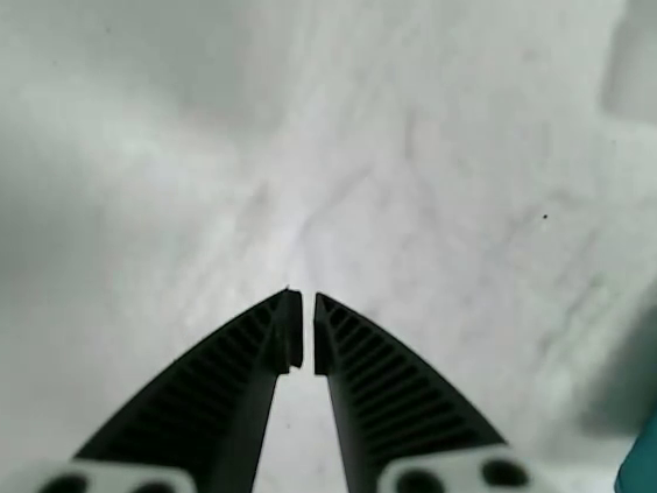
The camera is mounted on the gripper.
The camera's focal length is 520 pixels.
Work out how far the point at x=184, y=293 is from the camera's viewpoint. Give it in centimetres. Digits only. 17.4
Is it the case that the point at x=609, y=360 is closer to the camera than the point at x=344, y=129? nope
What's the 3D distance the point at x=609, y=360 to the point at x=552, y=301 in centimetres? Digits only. 3.7
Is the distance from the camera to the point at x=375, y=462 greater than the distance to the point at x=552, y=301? nope
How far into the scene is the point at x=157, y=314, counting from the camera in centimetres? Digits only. 17.9
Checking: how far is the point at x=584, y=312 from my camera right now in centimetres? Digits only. 17.9
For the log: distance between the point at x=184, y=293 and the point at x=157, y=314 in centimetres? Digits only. 1.3
